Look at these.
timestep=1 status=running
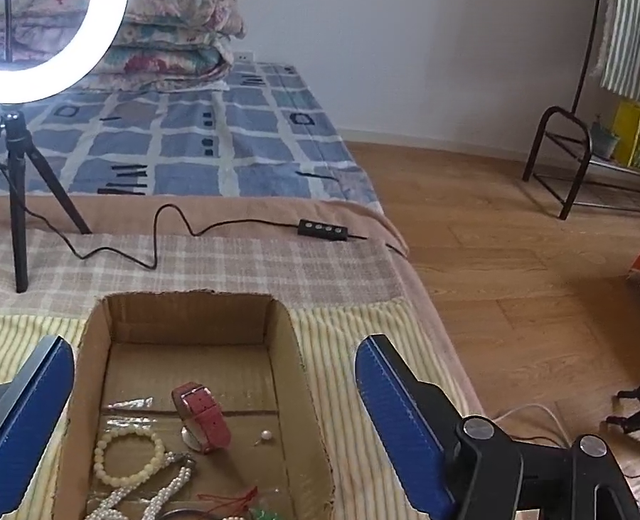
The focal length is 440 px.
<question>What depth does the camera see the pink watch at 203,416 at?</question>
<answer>approx. 29.0 cm</answer>
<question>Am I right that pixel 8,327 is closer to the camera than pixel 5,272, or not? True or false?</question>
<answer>true</answer>
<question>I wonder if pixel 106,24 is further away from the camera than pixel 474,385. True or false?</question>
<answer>false</answer>
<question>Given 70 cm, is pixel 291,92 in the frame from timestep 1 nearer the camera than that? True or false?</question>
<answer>false</answer>
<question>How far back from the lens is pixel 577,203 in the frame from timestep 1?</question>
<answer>approx. 172.9 cm</answer>
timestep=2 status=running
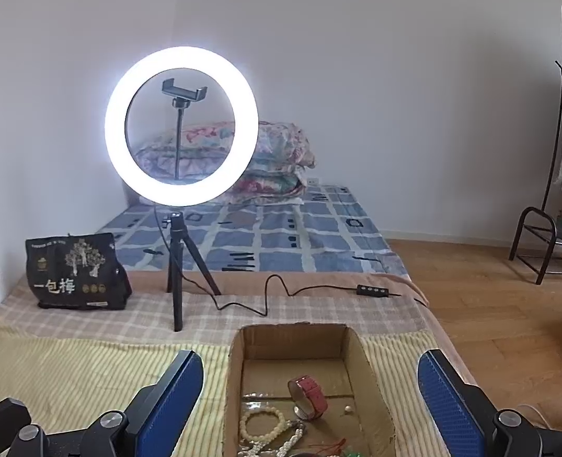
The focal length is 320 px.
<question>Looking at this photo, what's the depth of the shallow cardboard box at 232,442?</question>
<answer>approx. 28.7 cm</answer>
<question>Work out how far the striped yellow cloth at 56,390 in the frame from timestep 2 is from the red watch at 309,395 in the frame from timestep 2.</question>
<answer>approx. 37.9 cm</answer>
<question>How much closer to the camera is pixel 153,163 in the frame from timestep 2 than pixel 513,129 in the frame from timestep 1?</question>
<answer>70.1 cm</answer>
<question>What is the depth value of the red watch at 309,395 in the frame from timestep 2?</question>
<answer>approx. 32.9 cm</answer>
